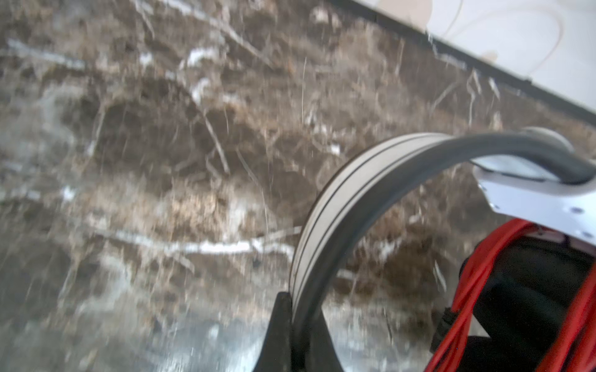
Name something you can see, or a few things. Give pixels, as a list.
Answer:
- white headphones [342, 200]
- red cord [477, 273]

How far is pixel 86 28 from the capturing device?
15.1 centimetres

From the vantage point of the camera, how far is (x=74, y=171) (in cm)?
14.6

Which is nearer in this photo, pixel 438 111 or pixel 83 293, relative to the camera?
pixel 83 293

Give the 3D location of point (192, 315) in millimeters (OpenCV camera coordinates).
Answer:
(-77, 90, 155)

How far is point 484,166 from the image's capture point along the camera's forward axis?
0.295ft

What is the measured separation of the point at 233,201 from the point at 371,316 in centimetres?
14.8

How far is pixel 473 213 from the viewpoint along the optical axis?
0.655 feet

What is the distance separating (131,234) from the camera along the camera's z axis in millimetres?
151

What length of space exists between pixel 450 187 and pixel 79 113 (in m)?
0.307

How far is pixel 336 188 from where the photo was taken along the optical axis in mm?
81

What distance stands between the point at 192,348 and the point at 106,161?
0.142m

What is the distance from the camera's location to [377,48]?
189mm

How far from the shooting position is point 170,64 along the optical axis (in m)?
0.159

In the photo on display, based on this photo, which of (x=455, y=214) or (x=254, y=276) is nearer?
(x=254, y=276)

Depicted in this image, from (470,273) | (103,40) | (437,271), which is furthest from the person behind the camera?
(437,271)

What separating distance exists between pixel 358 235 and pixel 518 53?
0.304 m

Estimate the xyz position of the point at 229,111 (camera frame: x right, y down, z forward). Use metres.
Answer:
(-0.052, -0.055, 0.165)
